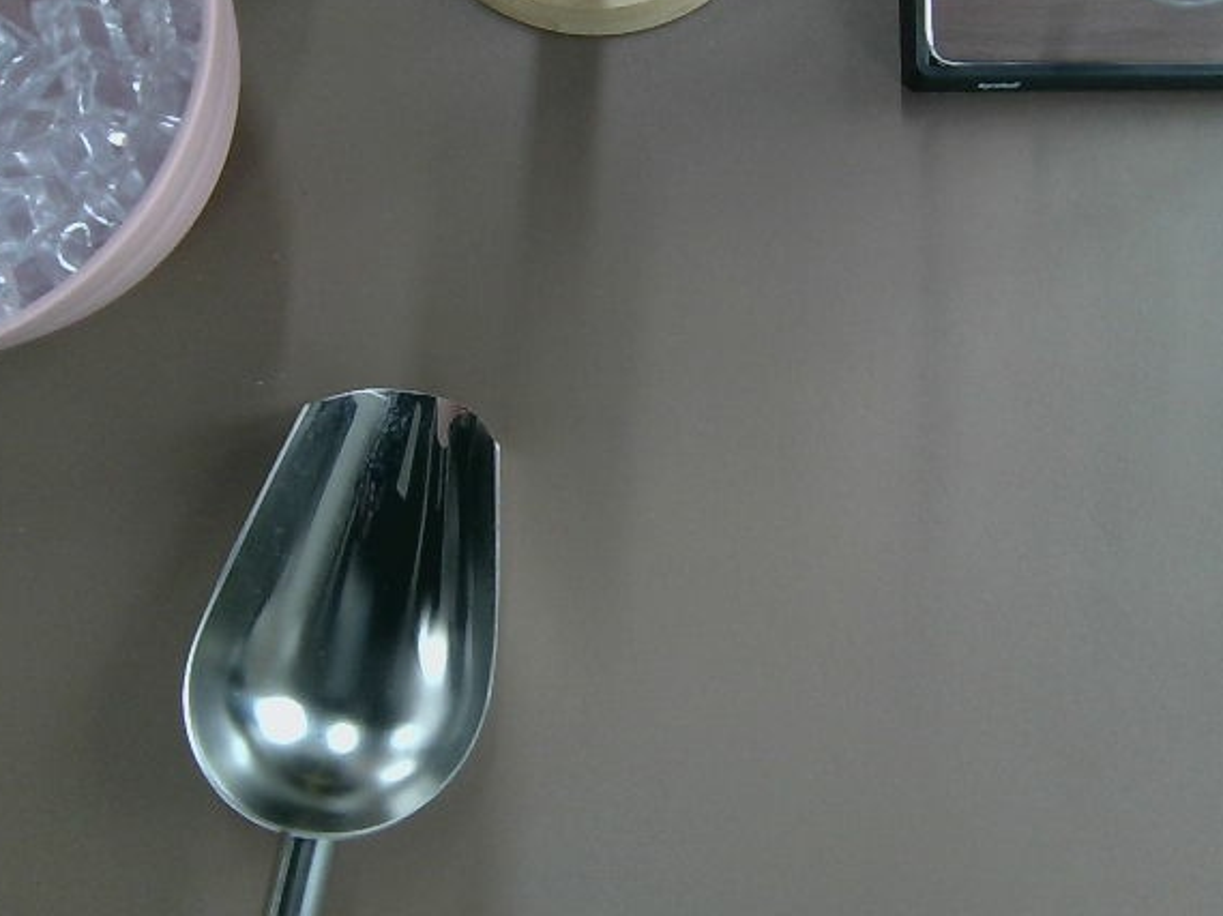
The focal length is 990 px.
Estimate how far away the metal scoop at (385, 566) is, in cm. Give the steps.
True span ≈ 14.8 cm
Opposite edges: (275, 829), (454, 406)
Span in pixels = √((454 − 275)² + (829 − 406)²) = 459 px
Depth = focal length × true span ÷ span in pixels = 990 × 14.8 ÷ 459 = 31.9 cm
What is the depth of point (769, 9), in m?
0.376
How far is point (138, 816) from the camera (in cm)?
35.1
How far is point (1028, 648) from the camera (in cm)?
36.6
